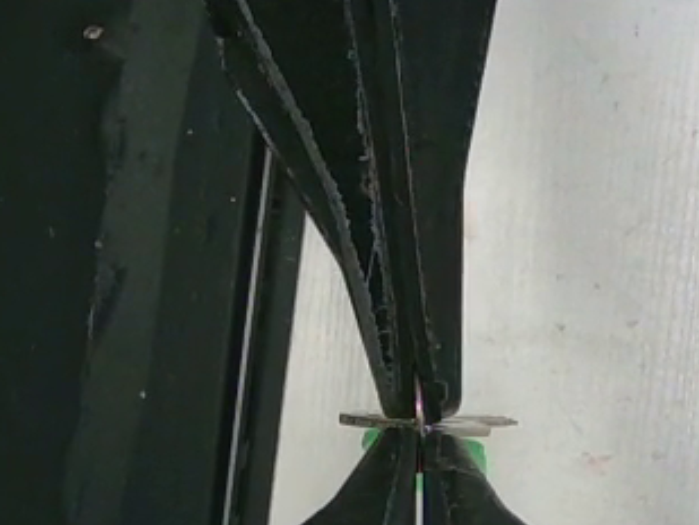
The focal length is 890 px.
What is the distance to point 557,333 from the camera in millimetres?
335

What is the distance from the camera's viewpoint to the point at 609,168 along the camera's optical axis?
0.338m

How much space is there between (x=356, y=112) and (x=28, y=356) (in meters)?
0.309

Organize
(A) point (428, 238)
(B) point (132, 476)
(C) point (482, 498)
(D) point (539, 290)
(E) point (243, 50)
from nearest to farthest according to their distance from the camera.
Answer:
(C) point (482, 498)
(A) point (428, 238)
(E) point (243, 50)
(D) point (539, 290)
(B) point (132, 476)

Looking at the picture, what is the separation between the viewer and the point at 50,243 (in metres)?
0.395

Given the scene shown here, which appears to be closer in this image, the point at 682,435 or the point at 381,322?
the point at 381,322

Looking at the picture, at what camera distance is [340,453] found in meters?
0.352

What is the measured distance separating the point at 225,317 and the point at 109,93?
0.109 meters

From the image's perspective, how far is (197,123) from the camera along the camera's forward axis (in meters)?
0.385

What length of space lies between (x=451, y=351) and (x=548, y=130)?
22.8 centimetres

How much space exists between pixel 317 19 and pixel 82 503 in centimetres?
31.1

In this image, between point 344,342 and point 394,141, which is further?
point 344,342

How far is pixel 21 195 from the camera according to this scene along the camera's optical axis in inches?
15.79

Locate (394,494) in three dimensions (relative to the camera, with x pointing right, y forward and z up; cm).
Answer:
(0.6, 11.4, -3.0)

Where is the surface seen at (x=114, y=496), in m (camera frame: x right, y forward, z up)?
(-0.097, 0.373, -0.098)

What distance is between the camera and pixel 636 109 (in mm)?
339

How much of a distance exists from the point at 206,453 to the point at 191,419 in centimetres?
1.5

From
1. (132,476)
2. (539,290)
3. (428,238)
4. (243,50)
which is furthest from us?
(132,476)

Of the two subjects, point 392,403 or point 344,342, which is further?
point 344,342

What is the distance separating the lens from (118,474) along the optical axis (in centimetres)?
37.4

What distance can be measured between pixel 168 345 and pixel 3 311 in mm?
78

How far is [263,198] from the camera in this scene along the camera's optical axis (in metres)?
0.376

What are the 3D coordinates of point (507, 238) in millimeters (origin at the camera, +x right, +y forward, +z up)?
(62, 345, 9)
